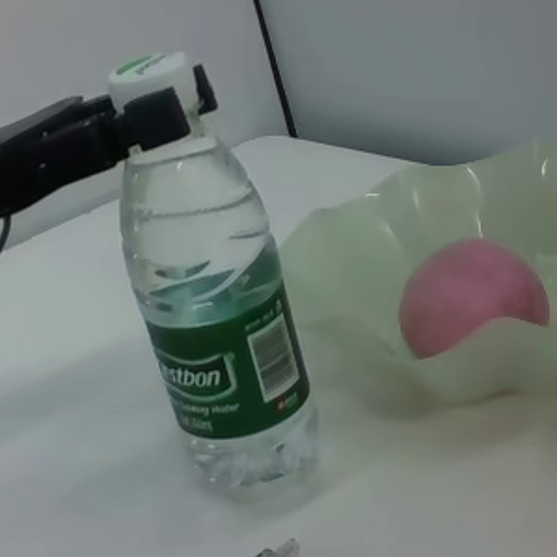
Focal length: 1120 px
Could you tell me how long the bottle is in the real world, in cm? 17.7
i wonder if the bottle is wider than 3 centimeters Yes
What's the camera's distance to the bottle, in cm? 42.9
